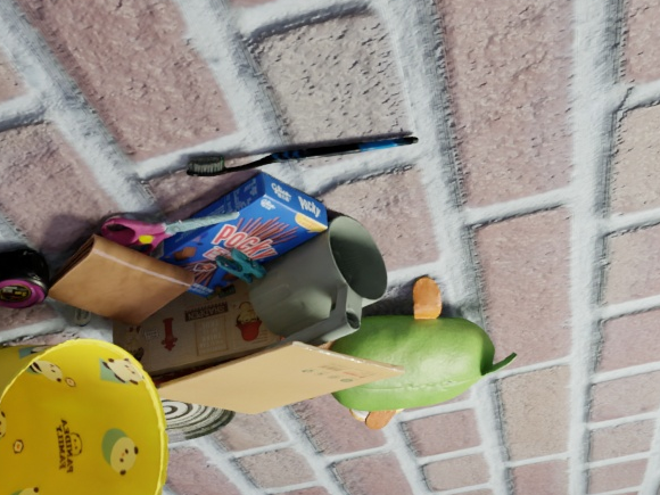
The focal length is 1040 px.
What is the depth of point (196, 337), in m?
1.008
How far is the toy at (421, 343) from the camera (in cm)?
113.5
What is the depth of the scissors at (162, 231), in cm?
89.8
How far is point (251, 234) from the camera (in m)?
0.921
